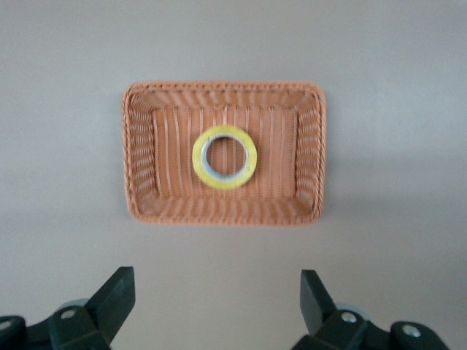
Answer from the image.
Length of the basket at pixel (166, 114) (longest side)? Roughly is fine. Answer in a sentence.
The physical length of the basket at pixel (166, 114) comes to roughly 34 cm.
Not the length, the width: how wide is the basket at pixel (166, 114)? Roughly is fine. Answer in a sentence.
Width-wise, the basket at pixel (166, 114) comes in at 24 cm.
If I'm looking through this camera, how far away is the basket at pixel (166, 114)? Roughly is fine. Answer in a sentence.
Measured from the camera, the basket at pixel (166, 114) is 53 cm away.
